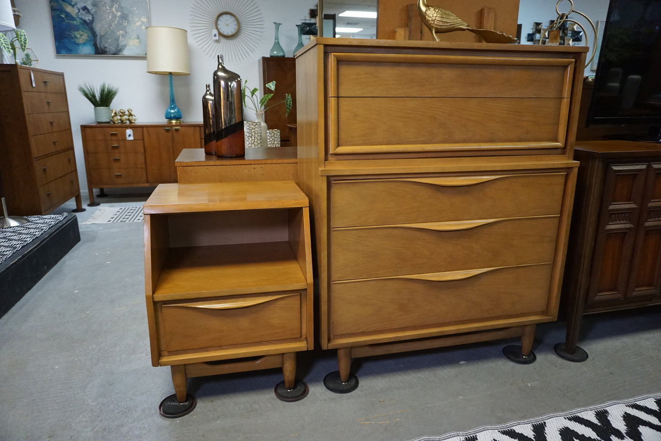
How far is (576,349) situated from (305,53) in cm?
149

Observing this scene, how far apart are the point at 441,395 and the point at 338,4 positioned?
6.62 feet

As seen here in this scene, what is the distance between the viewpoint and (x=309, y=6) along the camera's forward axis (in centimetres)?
440

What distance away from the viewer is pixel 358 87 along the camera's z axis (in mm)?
1240

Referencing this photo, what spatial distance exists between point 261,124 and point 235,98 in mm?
704

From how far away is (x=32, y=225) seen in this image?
2.65 m

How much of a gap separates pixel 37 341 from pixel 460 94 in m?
1.83

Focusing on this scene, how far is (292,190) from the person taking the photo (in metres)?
1.47

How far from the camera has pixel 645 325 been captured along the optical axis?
190 cm

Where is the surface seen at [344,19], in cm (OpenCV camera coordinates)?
(9, -126, 274)

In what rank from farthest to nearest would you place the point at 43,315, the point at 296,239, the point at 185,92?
1. the point at 185,92
2. the point at 43,315
3. the point at 296,239

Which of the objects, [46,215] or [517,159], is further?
[46,215]

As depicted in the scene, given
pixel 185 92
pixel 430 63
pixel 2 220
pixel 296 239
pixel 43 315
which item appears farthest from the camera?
pixel 185 92

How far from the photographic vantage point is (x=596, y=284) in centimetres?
162

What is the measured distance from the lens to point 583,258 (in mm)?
1568

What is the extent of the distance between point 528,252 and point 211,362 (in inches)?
45.0

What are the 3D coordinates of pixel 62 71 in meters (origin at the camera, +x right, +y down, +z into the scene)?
(-2.52, -1.40, 4.11)

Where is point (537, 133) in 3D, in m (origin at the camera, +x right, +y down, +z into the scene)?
(0.67, -0.28, 1.41)

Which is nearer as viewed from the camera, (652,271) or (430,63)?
(430,63)

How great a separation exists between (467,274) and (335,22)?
1.76 m

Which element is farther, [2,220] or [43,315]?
[2,220]

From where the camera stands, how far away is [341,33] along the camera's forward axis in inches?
82.3

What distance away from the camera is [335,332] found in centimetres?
140
